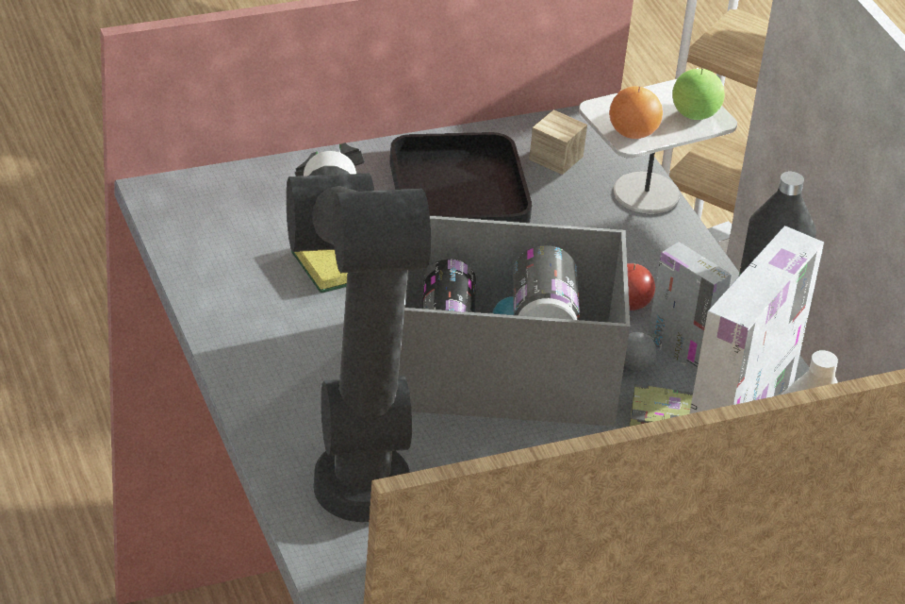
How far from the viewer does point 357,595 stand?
9.279 feet

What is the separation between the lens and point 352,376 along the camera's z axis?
110.36 inches

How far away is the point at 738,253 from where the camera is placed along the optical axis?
13.042 feet

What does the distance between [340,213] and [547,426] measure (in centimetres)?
56.9

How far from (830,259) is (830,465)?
1093mm

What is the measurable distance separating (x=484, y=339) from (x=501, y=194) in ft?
1.65

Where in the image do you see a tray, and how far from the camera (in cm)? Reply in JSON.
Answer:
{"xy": [464, 175], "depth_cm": 349.8}

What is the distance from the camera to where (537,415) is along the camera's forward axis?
308.8 cm

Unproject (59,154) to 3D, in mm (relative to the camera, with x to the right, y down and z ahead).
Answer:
(-822, -309, 4960)

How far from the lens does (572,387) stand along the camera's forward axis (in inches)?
120.28

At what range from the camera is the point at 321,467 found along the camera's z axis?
9.661 feet

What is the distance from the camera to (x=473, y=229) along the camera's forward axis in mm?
3144

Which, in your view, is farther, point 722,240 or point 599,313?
point 722,240

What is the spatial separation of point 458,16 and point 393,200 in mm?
875

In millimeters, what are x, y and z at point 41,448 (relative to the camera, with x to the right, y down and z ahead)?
(-741, 264, 4266)

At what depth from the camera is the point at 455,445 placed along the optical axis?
3.04 meters

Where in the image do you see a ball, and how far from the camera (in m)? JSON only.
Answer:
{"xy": [639, 351], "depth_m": 3.151}

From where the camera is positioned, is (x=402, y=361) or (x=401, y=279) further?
(x=402, y=361)
